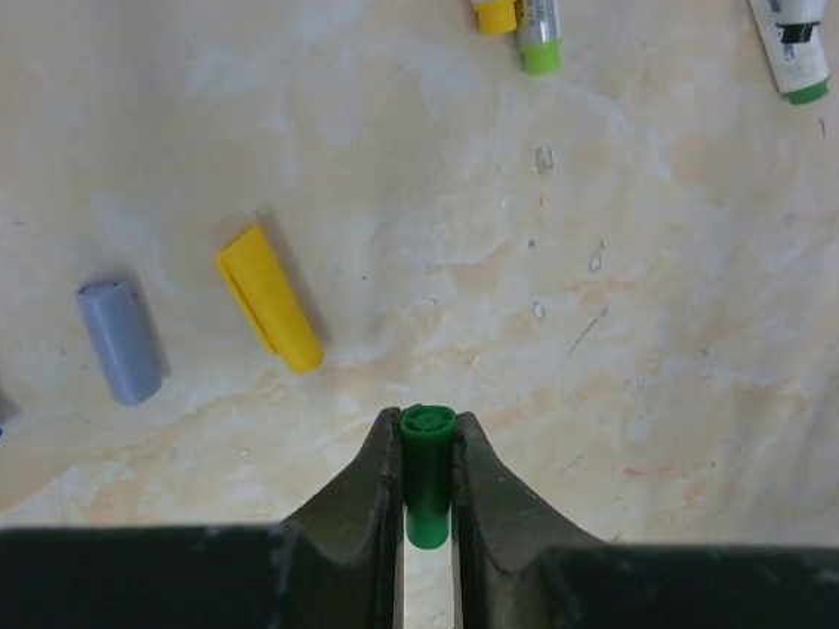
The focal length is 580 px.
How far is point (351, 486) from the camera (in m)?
0.096
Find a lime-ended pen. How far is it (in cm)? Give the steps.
Pixel: (537, 30)
Edge pixels: (518, 36), (560, 36)
Size in pixels = 560 - 518 = 42 px
Actual size ≈ 1.0 cm
Distance from the camera = focal length · actual size / size in pixels = 580 · 1.0 / 42 = 13.8 cm
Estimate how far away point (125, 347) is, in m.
0.144
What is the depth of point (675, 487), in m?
0.249
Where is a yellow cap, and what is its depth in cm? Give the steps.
Pixel: (252, 271)
Edge pixels: (235, 238), (302, 372)
Size in pixels = √((302 - 235)² + (372 - 238)²) = 150 px
Actual size ≈ 4.1 cm
Distance from the camera = focal length · actual size / size in pixels = 580 · 4.1 / 150 = 15.9 cm
